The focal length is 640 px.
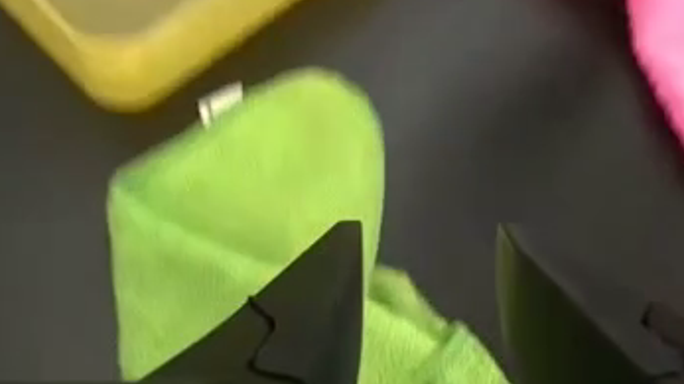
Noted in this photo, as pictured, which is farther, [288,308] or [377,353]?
[377,353]

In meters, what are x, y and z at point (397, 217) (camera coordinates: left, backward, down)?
(-0.025, -0.288, 0.011)

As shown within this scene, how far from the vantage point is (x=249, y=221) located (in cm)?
25.7

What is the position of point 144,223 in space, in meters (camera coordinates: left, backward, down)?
(0.074, -0.246, 0.011)

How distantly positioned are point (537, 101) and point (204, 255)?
191 millimetres

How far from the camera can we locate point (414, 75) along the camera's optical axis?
1.033 ft

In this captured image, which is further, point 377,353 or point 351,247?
point 377,353

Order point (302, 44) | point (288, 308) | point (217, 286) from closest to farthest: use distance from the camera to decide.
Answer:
point (288, 308) → point (217, 286) → point (302, 44)

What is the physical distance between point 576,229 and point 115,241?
0.692ft

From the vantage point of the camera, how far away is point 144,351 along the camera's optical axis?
0.239 meters

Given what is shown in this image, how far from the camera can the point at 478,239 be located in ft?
0.968

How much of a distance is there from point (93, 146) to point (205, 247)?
2.68 inches

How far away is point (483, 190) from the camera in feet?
0.999

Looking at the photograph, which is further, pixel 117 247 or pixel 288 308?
pixel 117 247

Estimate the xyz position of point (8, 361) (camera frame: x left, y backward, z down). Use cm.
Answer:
(11.7, -23.4, 5.9)

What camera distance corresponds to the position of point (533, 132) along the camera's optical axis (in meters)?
0.322

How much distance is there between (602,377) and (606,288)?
0.045ft

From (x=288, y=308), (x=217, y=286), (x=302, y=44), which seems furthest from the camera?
(x=302, y=44)

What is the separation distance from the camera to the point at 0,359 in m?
0.234

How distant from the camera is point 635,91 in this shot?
1.148 feet

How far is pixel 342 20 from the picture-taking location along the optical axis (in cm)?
31.5

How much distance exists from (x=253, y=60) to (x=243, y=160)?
56 mm

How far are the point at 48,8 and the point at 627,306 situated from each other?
0.199 m
